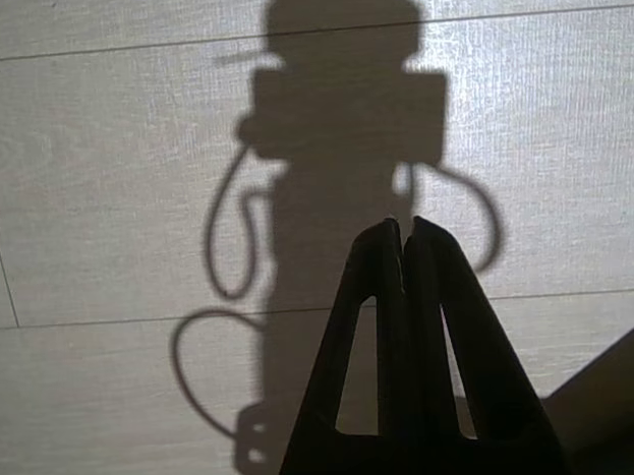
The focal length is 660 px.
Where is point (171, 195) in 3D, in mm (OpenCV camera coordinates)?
(-103, -30, 483)

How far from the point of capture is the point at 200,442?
0.543 metres

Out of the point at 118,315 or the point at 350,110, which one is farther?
the point at 118,315

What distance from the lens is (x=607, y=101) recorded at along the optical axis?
17.43 inches

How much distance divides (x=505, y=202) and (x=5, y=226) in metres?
0.364

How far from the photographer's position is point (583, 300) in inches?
19.01

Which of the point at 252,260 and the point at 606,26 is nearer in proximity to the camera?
the point at 606,26

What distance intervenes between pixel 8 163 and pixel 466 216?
0.328 m

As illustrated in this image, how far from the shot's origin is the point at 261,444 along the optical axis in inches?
21.23

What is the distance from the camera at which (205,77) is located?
458 millimetres

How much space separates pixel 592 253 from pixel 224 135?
27.6 centimetres

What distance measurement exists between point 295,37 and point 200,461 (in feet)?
1.128

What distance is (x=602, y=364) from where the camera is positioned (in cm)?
49.6

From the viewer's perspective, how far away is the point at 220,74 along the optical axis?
0.457m

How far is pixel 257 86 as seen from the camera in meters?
0.457

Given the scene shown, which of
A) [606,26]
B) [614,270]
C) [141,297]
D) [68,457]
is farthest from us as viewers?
[68,457]

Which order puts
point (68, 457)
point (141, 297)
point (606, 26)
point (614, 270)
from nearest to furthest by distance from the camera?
point (606, 26)
point (614, 270)
point (141, 297)
point (68, 457)

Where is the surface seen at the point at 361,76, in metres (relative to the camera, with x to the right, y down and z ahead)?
(0.031, -0.108, 0.450)

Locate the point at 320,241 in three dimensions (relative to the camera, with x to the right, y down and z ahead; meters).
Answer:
(0.003, 0.003, 0.484)

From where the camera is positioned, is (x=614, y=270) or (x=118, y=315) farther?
(x=118, y=315)

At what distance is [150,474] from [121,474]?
0.024 metres

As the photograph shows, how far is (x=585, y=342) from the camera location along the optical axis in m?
0.492

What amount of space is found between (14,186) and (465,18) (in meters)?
0.336
